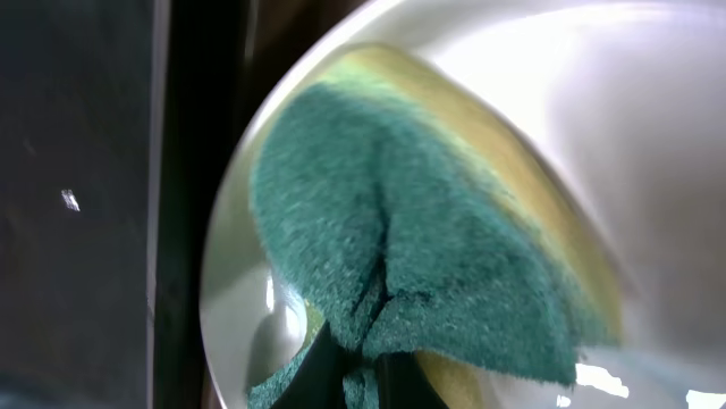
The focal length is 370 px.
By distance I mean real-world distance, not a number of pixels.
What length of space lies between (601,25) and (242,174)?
92 mm

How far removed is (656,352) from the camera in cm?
9.6

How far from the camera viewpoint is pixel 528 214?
9.0cm

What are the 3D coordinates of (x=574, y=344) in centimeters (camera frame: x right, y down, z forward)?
(5.7, 3.8, 9.9)

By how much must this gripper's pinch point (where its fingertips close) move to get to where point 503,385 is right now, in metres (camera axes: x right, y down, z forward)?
(0.042, 0.019, 0.012)

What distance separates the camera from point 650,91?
80 mm

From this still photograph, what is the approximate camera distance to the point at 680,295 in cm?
9.1

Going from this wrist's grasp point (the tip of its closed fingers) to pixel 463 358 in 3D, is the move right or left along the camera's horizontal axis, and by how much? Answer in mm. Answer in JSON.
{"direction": "right", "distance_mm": 27}

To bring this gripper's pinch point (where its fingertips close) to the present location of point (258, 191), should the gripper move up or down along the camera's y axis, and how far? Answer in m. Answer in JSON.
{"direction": "up", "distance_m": 0.038}

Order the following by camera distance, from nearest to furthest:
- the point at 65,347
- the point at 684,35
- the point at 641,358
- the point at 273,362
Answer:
the point at 684,35
the point at 641,358
the point at 273,362
the point at 65,347

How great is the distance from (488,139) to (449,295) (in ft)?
0.131

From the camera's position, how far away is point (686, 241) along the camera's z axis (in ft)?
0.286

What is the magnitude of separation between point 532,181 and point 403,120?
0.035m

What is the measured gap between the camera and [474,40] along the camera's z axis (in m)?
0.084

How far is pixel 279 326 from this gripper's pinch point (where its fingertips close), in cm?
3.3

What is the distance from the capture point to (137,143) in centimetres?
11.1

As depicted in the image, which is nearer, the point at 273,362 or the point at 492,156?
the point at 492,156

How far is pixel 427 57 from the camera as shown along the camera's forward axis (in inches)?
3.49

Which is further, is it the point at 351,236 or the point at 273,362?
the point at 273,362

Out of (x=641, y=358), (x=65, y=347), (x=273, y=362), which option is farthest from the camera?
(x=65, y=347)

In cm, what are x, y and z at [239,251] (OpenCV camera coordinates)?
(-3.7, 1.4, 11.1)

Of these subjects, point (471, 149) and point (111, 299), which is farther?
point (111, 299)

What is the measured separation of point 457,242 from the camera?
91 millimetres

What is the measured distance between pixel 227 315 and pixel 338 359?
0.060 meters

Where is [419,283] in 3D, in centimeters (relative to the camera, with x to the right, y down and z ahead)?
(1.4, 1.9, 9.2)

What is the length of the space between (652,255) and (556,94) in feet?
0.154

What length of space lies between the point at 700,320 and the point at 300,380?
0.099 metres
